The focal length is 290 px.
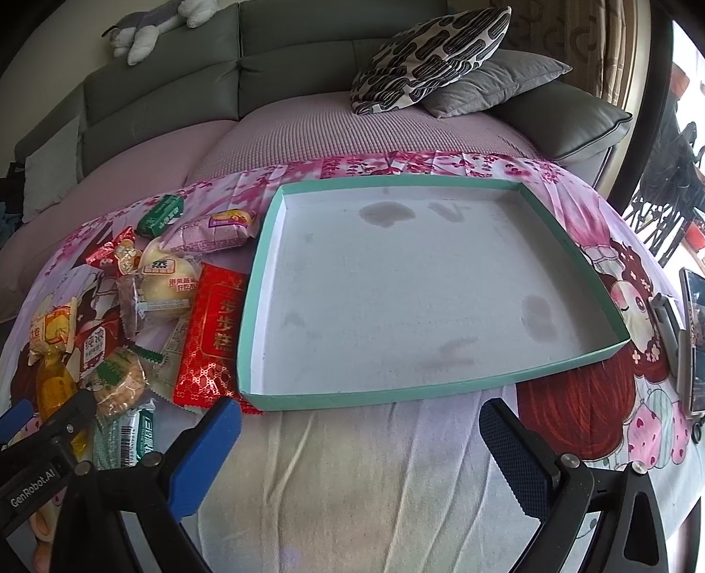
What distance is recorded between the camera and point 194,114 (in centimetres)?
76.7

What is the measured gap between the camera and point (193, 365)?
0.524 feet

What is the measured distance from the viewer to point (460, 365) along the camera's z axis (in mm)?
180

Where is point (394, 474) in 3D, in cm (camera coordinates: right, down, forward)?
(2.4, 10.7, 13.9)

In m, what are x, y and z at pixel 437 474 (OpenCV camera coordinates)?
(0.049, 0.108, 0.136)

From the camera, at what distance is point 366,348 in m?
0.193

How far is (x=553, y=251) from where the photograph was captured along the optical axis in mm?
244

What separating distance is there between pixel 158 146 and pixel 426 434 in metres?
0.960

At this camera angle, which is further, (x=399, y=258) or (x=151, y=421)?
(x=399, y=258)

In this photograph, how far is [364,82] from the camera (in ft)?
1.723

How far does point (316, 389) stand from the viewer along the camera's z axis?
0.176 meters

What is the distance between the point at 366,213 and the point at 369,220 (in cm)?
1.4

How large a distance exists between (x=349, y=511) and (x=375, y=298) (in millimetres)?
152

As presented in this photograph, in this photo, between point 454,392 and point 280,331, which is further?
point 280,331

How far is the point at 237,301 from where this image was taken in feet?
0.672

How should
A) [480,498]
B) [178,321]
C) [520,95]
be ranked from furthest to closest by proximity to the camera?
1. [520,95]
2. [178,321]
3. [480,498]

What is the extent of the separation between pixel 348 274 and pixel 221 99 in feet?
3.132
